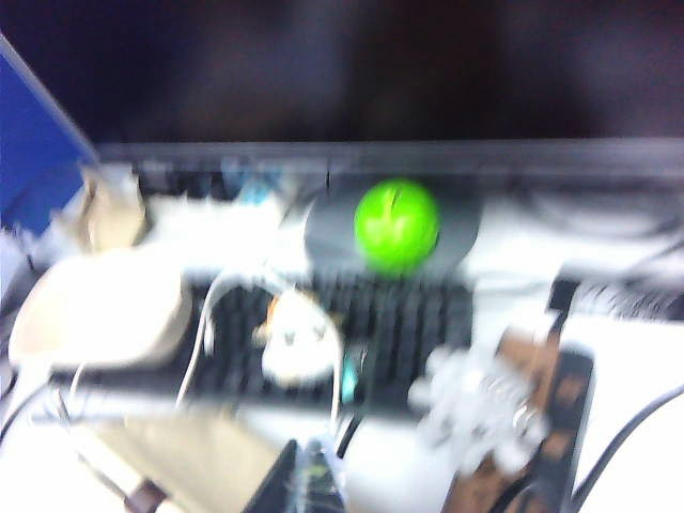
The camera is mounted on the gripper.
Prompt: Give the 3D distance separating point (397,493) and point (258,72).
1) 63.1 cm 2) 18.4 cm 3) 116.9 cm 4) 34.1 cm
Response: 4

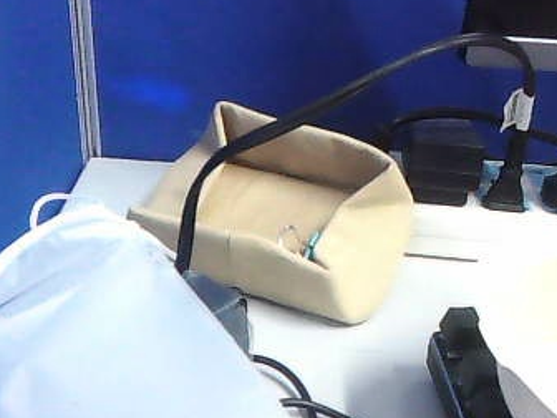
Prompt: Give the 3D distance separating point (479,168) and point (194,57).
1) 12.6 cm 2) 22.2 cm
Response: 2

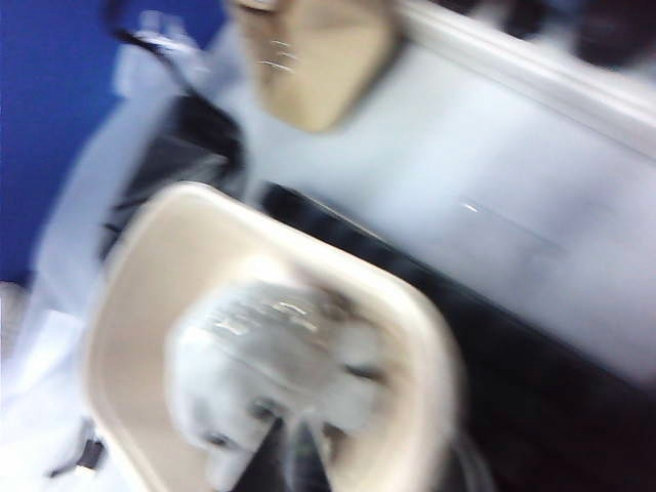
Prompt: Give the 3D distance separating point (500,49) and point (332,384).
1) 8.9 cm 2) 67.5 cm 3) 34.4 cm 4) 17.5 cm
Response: 4

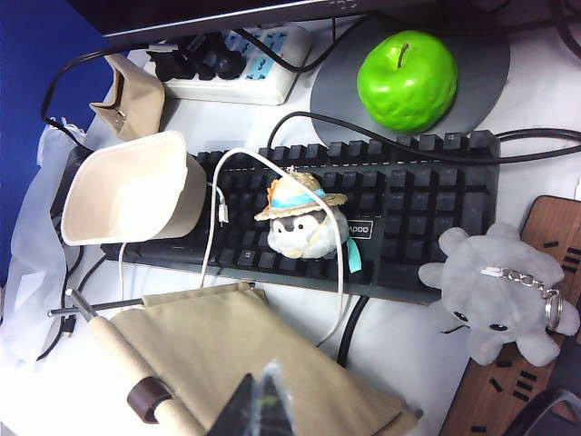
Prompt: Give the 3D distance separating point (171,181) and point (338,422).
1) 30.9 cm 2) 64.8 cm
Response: 1

